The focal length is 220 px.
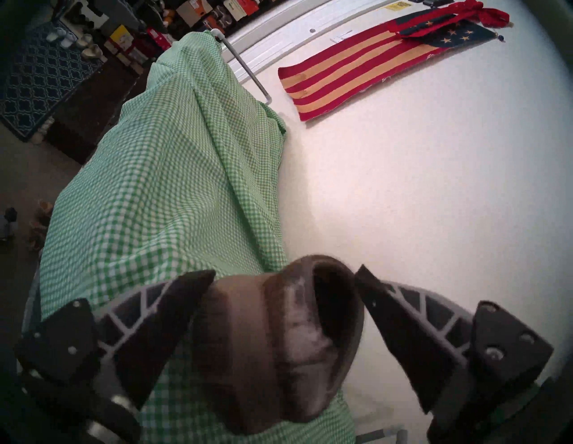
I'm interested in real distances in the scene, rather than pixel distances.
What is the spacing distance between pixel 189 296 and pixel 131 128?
0.212 m

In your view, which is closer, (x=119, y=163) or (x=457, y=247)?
(x=119, y=163)

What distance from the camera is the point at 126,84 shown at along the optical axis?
4.644 feet

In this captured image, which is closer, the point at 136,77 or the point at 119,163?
the point at 119,163

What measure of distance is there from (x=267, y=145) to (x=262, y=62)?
0.748 m

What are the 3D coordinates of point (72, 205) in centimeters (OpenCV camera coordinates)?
(-20.2, -1.2, 17.6)

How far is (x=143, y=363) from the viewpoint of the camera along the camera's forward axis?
0.062 m

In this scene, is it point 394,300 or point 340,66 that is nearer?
point 394,300

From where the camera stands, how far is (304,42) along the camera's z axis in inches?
35.91

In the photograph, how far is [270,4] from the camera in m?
1.533

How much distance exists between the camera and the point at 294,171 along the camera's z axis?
564 millimetres

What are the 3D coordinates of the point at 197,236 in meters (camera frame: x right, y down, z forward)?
(-0.067, 0.014, 0.167)

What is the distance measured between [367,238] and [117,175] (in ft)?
1.254

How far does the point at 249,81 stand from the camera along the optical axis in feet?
3.159

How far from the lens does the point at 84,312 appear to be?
0.179ft

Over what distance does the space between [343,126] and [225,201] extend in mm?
412

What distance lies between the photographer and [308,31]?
3.753ft

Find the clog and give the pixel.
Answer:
[278, 334]
